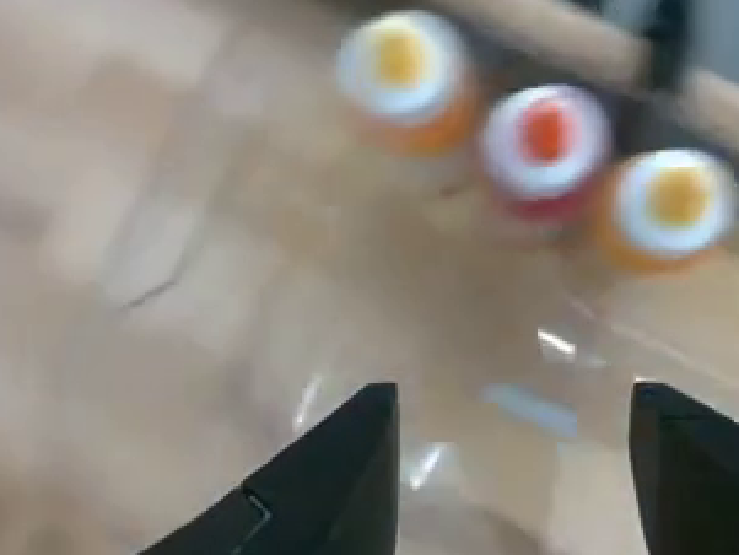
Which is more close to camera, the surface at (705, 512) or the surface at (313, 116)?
the surface at (705, 512)
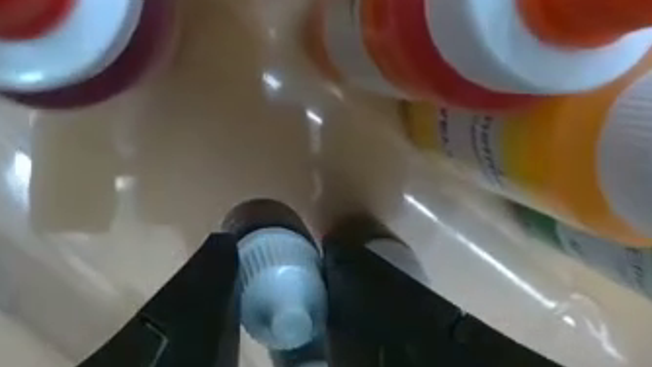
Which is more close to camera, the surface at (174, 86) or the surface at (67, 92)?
the surface at (67, 92)
